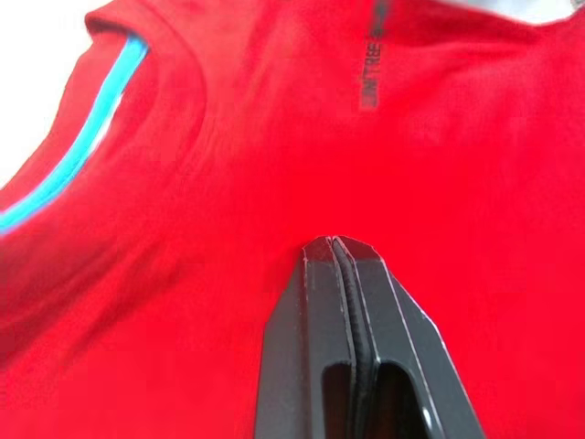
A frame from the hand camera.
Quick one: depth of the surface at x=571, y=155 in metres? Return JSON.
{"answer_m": 0.107}

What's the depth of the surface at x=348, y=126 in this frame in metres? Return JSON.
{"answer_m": 0.118}

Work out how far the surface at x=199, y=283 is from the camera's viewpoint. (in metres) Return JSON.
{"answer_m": 0.095}

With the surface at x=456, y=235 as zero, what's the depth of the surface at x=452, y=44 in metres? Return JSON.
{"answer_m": 0.031}

